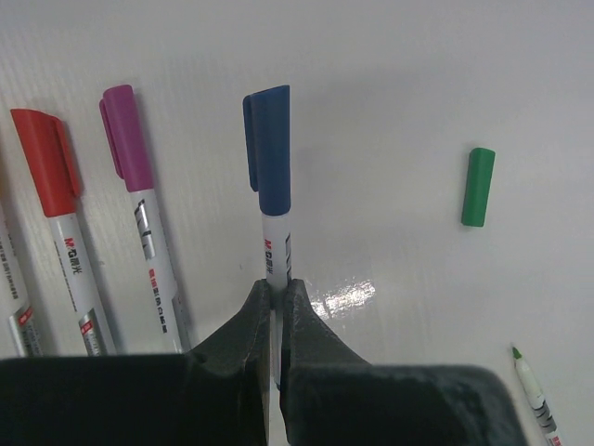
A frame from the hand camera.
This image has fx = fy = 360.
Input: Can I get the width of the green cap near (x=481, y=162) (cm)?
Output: 1.2
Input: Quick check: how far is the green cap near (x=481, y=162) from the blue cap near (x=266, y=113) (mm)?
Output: 133
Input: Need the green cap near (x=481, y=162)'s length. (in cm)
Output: 4.2
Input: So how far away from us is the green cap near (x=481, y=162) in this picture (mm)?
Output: 189
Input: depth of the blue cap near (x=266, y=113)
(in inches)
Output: 4.2
